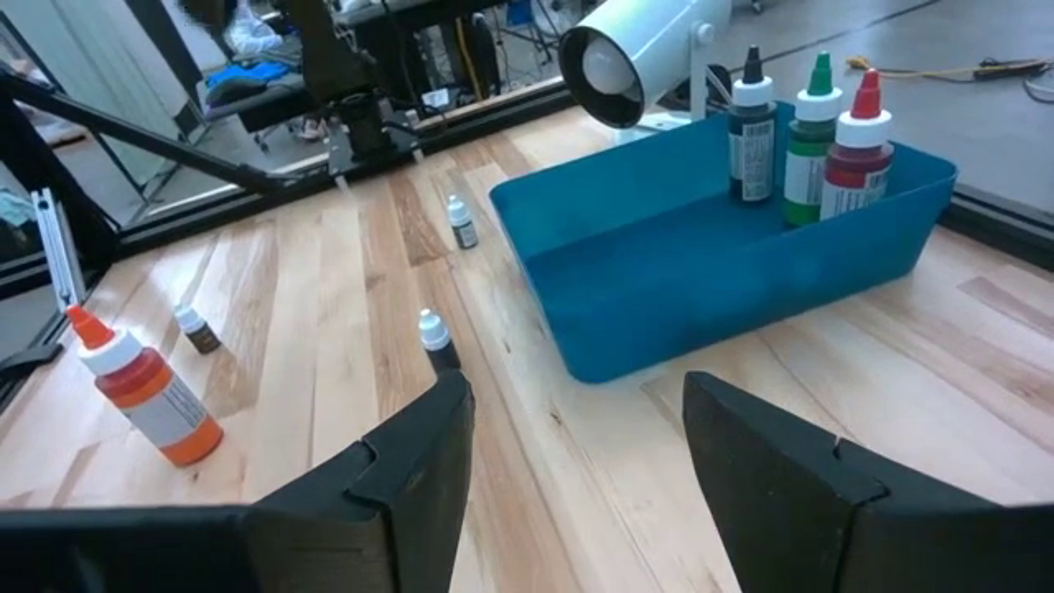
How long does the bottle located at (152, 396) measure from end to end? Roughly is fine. 0.12 metres
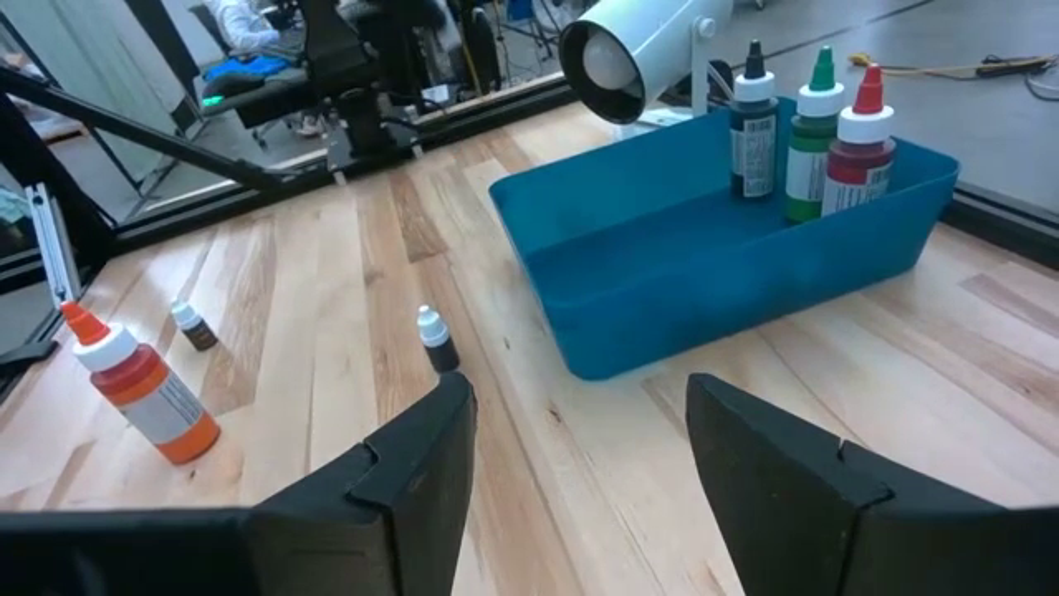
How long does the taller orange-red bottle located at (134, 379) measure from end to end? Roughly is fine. 0.12 metres
